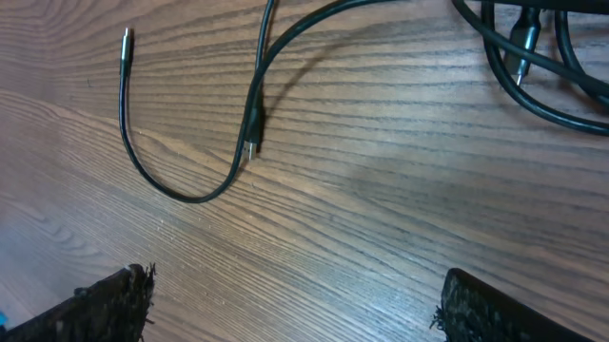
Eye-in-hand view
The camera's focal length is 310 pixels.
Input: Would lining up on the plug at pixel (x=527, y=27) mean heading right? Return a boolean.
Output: true
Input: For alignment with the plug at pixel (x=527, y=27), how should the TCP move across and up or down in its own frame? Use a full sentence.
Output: The alignment correction needed for the plug at pixel (x=527, y=27) in the gripper's frame is 10.1 centimeters right and 7.2 centimeters up.
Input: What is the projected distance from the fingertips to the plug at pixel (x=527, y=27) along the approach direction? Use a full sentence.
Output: The fingertips would draw even with the plug at pixel (x=527, y=27) after a forward move of 8.0 centimeters.
